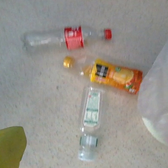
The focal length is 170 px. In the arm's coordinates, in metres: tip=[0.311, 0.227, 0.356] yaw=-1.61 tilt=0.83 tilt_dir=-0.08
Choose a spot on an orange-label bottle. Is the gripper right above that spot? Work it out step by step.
Orange-label bottle: pixel (112, 74)
Spot straight below the gripper: (101, 136)
Gap right in the picture ≈ 0.028 m
Gap up in the picture ≈ 0.141 m
Picture right, in the arm's axes = (cos(yaw), sin(yaw)) = (cos(-1.61), sin(-1.61)) = (-0.039, -0.999)
Picture up, in the arm's axes = (-sin(yaw), cos(yaw)) = (0.999, -0.039)
Move = gap right × picture right + gap up × picture up = 0.028 × (-0.039, -0.999) + 0.141 × (0.999, -0.039) = (0.140, -0.033) m
Target = tip + move = (0.311, 0.227) + (0.140, -0.033) = (0.451, 0.194) m
Length of the move = √(0.140² + (-0.033)²) = 0.144 m
Lined up (within 0.02 m)? 0.144 ≥ 0.02, so no
